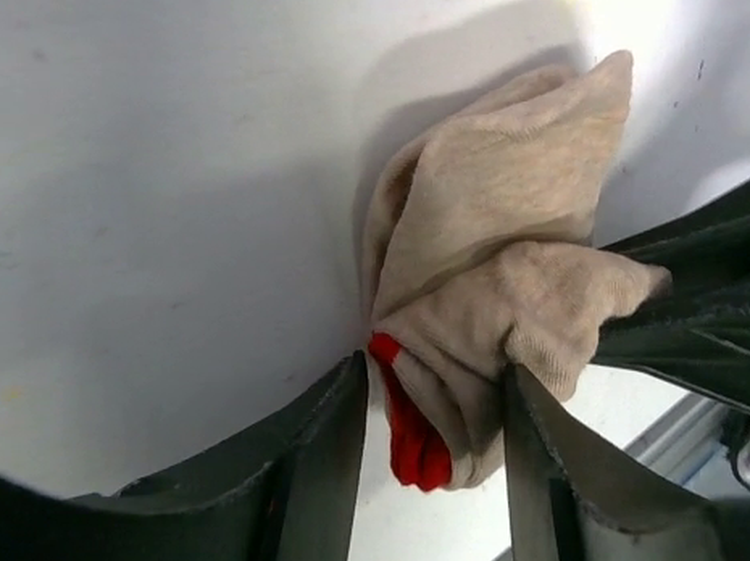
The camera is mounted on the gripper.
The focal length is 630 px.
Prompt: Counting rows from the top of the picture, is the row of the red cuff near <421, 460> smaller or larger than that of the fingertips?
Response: The row number is larger for the red cuff near <421, 460>.

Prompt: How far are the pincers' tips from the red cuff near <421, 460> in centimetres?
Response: Right now, the red cuff near <421, 460> is 2.0 cm from the gripper tips.

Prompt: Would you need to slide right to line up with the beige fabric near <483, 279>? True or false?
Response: True.

